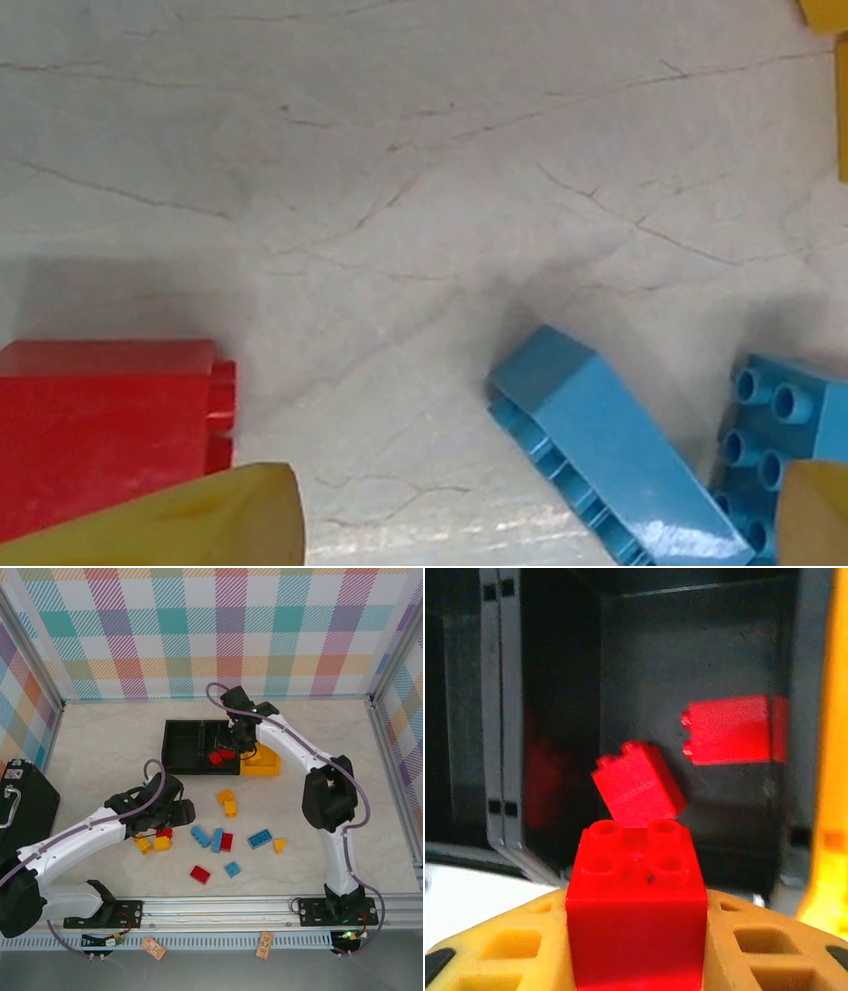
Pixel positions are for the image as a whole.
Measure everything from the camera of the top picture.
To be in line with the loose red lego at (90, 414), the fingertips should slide 3.0 inches left.
